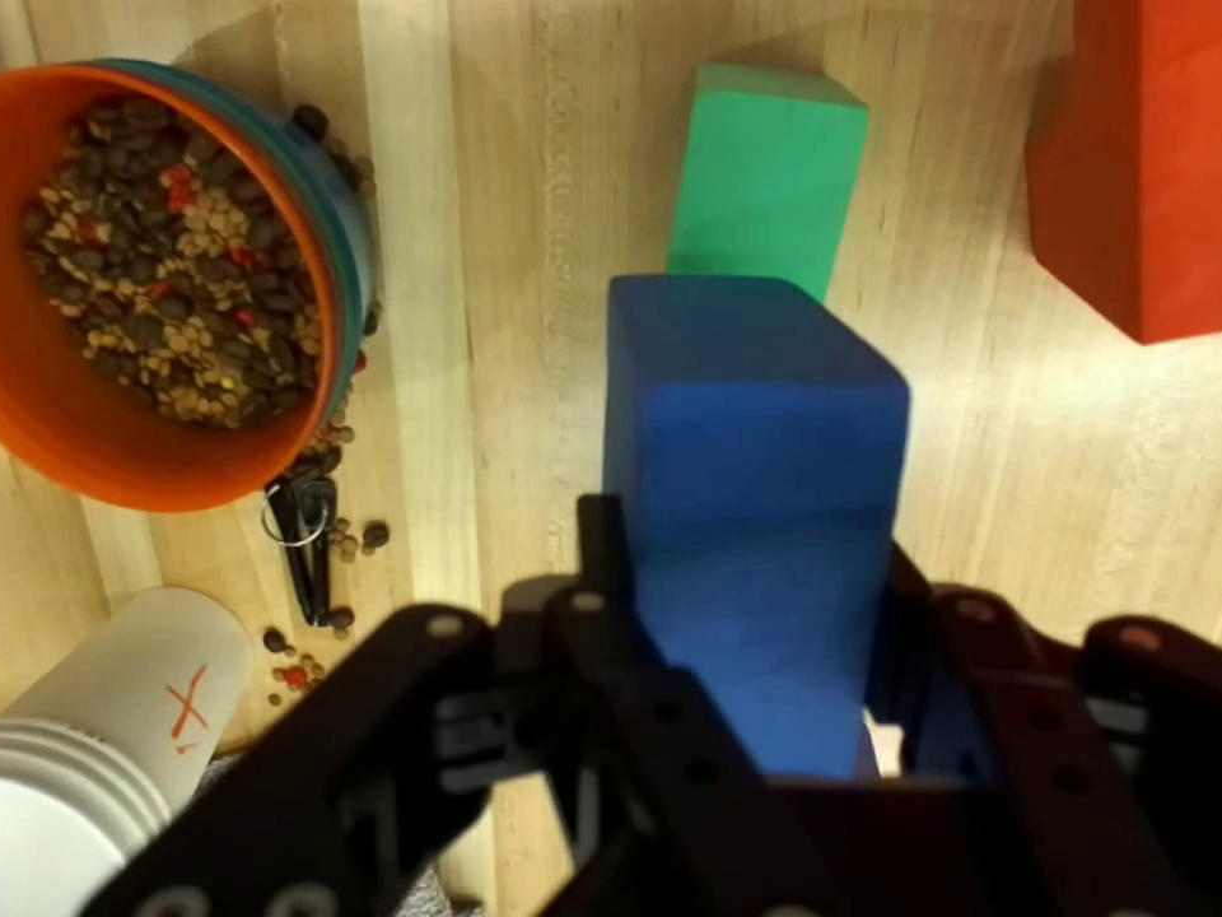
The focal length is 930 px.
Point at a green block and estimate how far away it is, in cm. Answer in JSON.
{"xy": [777, 125], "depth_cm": 19.4}
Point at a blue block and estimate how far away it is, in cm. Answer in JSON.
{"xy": [759, 403], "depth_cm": 12.3}
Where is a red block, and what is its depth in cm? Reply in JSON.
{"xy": [1189, 142], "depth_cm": 18.6}
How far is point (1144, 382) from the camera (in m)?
0.285
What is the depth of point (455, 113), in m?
0.276
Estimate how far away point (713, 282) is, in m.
0.185
